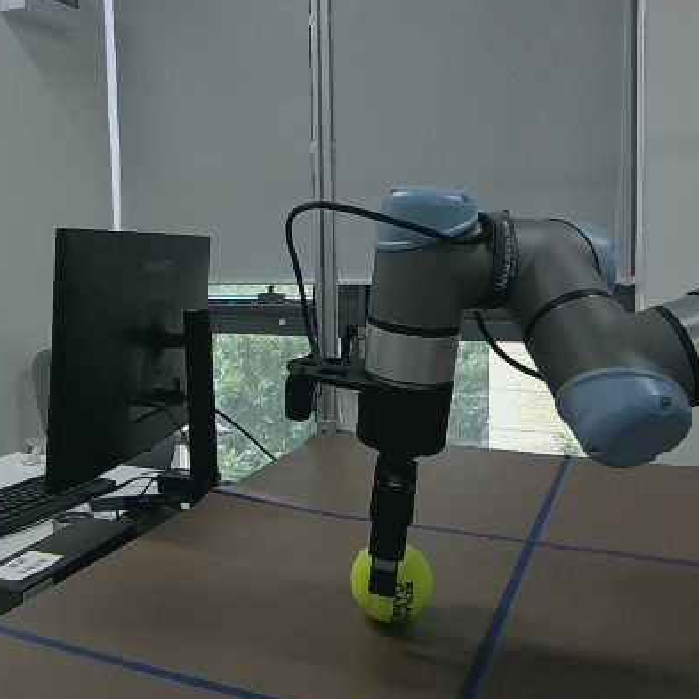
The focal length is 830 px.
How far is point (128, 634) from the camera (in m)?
0.70
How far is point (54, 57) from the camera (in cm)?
264.7
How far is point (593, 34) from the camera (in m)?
2.32
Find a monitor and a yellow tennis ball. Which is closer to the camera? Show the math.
Monitor: pixel (132, 290), depth ~ 113.0 cm
Yellow tennis ball: pixel (404, 605), depth ~ 69.0 cm
Comparison: 69.0 < 113.0
Answer: yellow tennis ball
